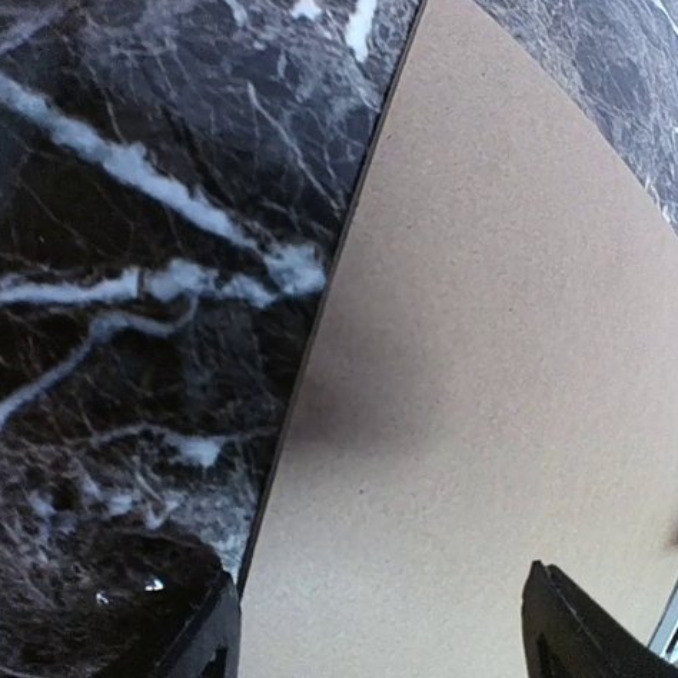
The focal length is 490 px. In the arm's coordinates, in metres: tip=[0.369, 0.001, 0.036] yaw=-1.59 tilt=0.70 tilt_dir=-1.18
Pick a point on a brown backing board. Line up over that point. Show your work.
Brown backing board: at (515, 399)
Spot straight below the gripper: (327, 553)
Error right in the image ≈ 0.067 m
Error up in the image ≈ 0.026 m
Image right, in the arm's axes = (cos(yaw), sin(yaw)) = (cos(-1.59), sin(-1.59)) = (-0.019, -1.000)
Image up, in the arm's axes = (-sin(yaw), cos(yaw)) = (1.000, -0.019)
Move = error right × image right + error up × image up = 0.067 × (-0.019, -1.000) + 0.026 × (1.000, -0.019) = (0.025, -0.067) m
Target = tip + move = (0.369, 0.001) + (0.025, -0.067) = (0.394, -0.066) m
Distance to move = √(0.025² + (-0.067)²) = 0.072 m
Lined up already (within 0.02 m)? 0.072 ≥ 0.02, so no
